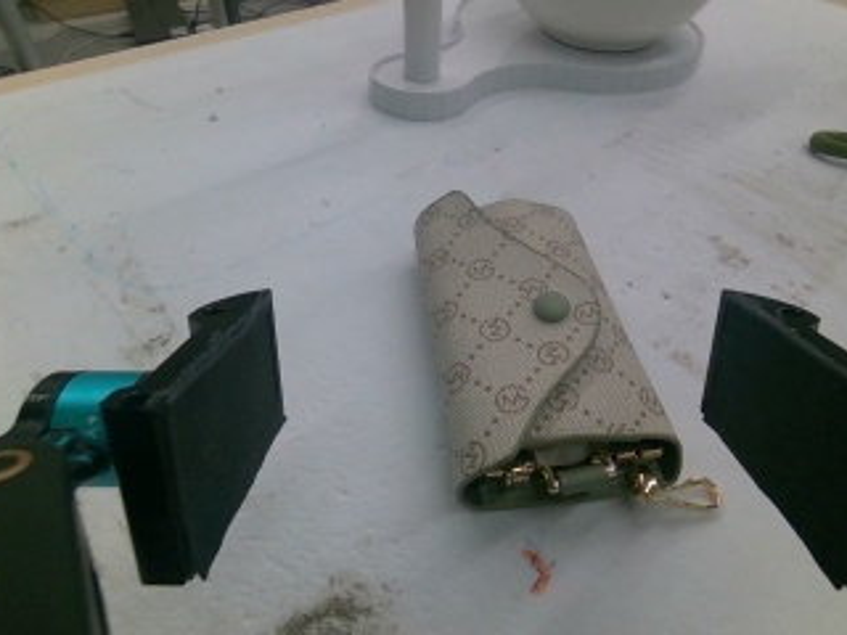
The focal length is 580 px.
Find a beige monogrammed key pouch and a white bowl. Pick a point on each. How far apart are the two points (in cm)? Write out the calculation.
Beige monogrammed key pouch: pixel (559, 429), depth ≈ 14.4 cm
White bowl: pixel (599, 25), depth ≈ 32.4 cm
Difference across the image ≈ 20.4 cm
Depth difference = 32.4 - 14.4 = 18.0 cm
Total distance = √(difference across the image² + depth difference²) = √(20.4² + 18.0²) = 27.2 cm
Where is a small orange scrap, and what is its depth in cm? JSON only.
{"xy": [533, 556], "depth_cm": 14.4}
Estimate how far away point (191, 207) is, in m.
0.243
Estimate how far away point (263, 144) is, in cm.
28.5
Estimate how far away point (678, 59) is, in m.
0.352
